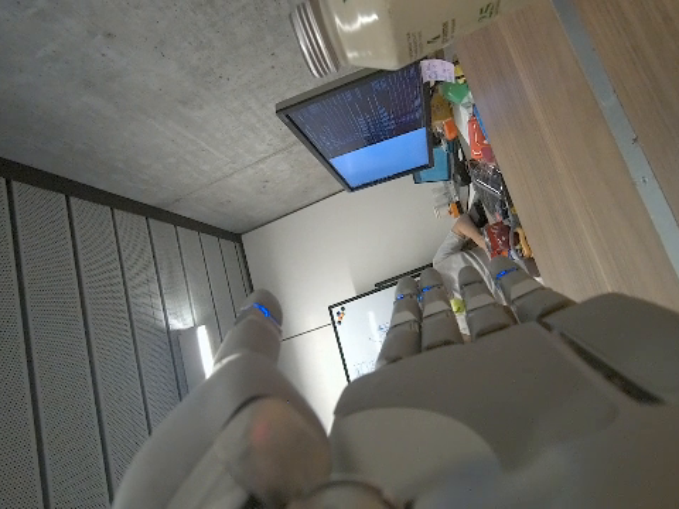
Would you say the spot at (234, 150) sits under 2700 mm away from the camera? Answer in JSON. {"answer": true}
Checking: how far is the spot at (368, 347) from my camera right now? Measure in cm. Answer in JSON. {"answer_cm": 202.4}
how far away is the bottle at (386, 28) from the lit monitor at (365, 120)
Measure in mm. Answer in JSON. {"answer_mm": 772}
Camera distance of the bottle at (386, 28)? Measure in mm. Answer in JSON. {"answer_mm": 171}
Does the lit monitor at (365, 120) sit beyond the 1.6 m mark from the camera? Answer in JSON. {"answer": false}
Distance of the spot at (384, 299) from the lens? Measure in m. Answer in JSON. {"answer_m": 2.029}
